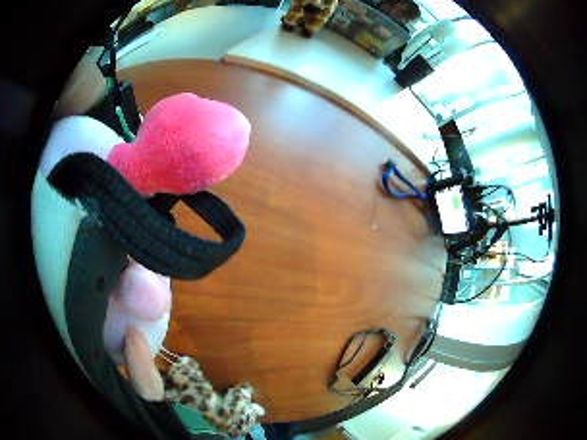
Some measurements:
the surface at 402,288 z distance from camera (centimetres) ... 22.3
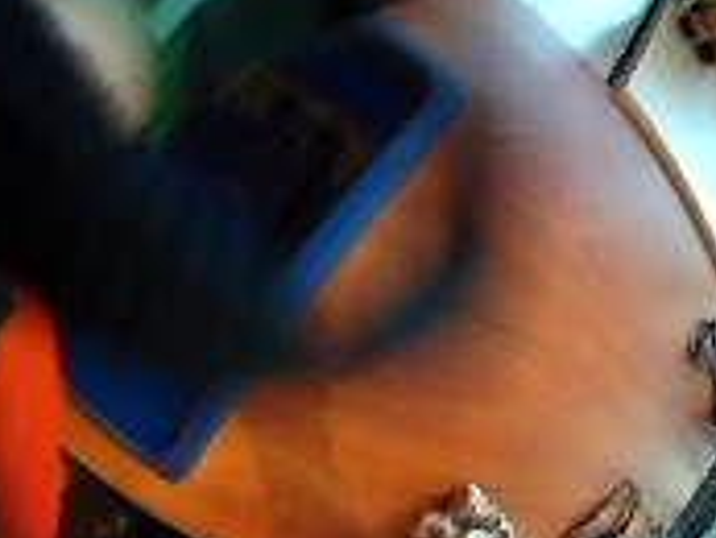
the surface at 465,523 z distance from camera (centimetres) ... 20.0
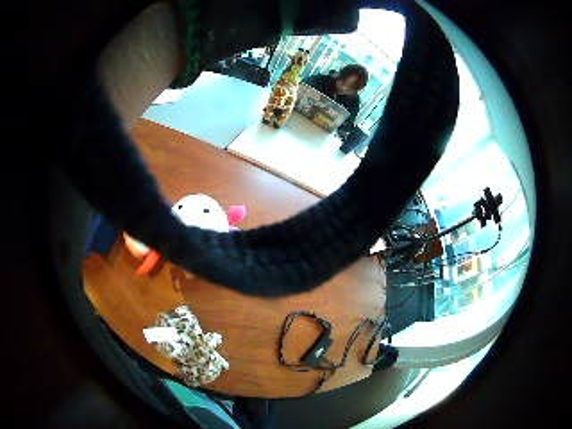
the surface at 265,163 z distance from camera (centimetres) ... 41.9
